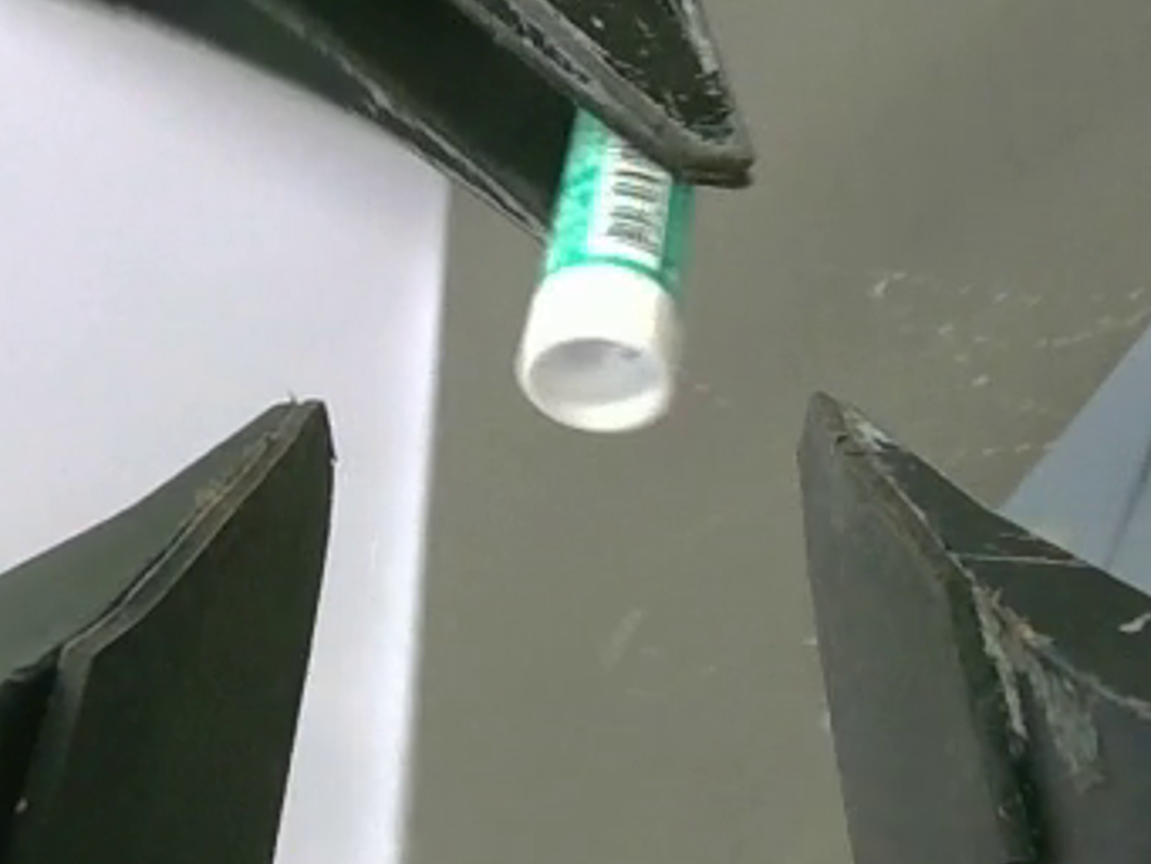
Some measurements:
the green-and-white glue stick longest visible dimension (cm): 3.8
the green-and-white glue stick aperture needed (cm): 1.8
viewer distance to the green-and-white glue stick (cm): 16.2
